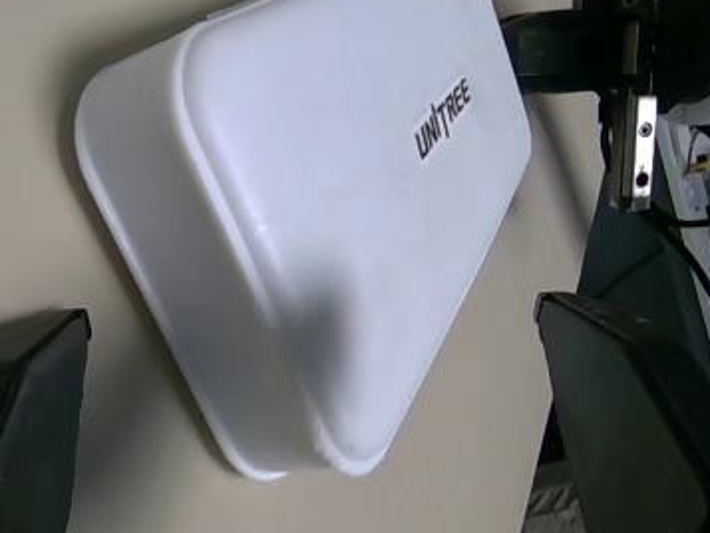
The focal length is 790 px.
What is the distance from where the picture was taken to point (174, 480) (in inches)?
5.76

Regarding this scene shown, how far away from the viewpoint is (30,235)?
12.4 cm

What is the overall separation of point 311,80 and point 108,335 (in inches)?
2.46

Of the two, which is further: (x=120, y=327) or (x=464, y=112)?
(x=464, y=112)

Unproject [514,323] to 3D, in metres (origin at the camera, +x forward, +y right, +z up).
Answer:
(0.360, 0.070, -0.026)

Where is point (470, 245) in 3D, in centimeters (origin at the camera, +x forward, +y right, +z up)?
(21.8, 3.0, 0.5)

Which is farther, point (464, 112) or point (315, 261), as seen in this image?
point (464, 112)

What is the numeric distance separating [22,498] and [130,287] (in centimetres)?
6.3

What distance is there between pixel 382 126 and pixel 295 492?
87 millimetres

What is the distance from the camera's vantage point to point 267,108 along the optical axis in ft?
0.454

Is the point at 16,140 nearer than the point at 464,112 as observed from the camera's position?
Yes

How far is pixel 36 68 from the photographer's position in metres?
0.131

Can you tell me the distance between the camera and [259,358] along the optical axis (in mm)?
138

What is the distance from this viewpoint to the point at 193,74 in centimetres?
12.4

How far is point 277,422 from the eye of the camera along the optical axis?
5.65 inches

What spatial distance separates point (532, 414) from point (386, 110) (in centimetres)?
22.0

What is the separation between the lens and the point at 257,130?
0.134 metres

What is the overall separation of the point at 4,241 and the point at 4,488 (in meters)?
0.051

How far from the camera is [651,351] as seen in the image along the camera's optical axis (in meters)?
0.101

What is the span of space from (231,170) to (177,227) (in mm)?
14

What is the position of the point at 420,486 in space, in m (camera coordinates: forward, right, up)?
(0.246, 0.020, -0.069)
